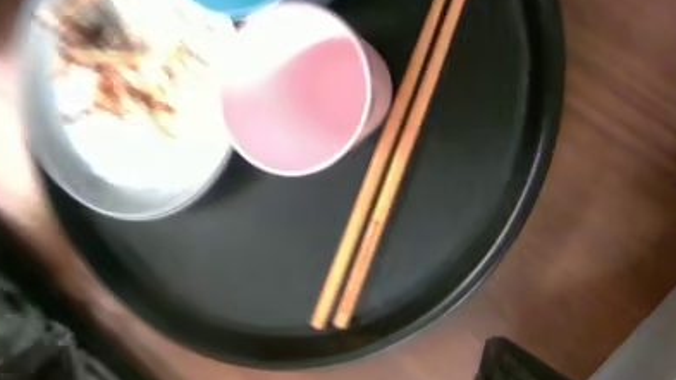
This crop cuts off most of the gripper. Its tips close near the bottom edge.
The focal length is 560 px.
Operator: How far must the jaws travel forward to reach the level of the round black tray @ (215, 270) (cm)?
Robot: about 25 centimetres
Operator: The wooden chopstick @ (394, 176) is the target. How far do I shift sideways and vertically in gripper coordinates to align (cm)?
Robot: right 7 centimetres; down 7 centimetres
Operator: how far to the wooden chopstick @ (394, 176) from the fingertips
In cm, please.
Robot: about 24 centimetres
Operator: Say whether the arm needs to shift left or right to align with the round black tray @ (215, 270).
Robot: left
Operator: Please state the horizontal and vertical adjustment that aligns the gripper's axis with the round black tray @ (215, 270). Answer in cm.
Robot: left 4 centimetres; down 16 centimetres
